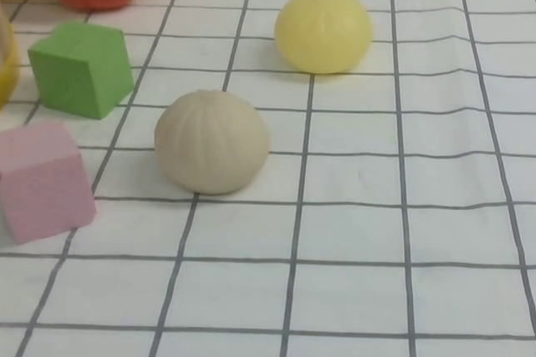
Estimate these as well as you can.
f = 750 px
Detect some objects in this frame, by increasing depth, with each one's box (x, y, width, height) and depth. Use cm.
beige ball: [155, 90, 115, 105]; 32.8 cm
green cube: [28, 21, 107, 99]; 37.8 cm

